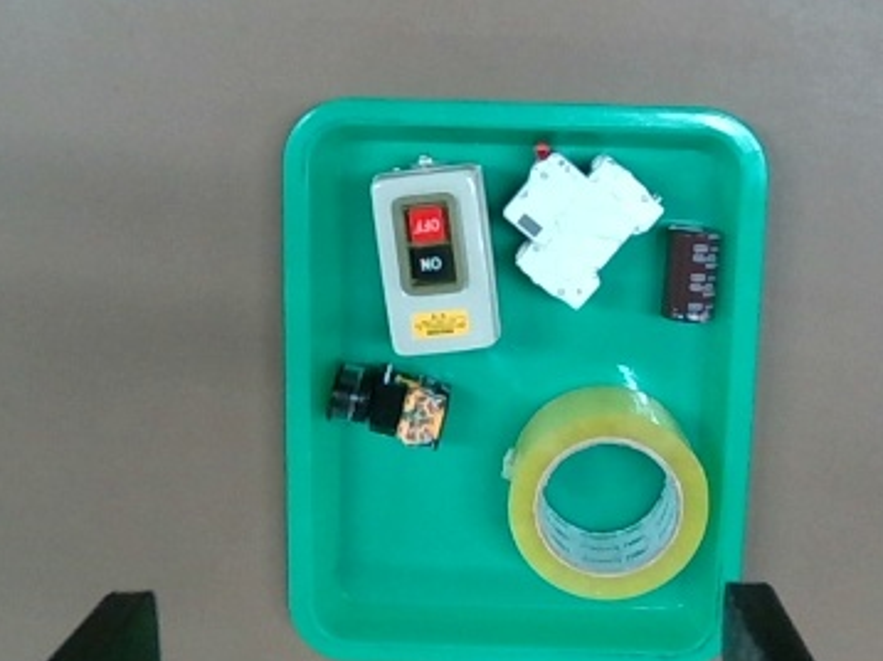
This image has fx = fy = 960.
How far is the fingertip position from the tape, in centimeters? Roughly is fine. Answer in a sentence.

The fingertips are 40 cm from the tape.

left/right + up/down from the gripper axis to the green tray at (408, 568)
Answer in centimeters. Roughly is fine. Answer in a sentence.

Go 5 cm left and 17 cm down.

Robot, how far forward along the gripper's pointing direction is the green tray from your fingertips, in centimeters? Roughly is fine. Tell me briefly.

About 41 cm.

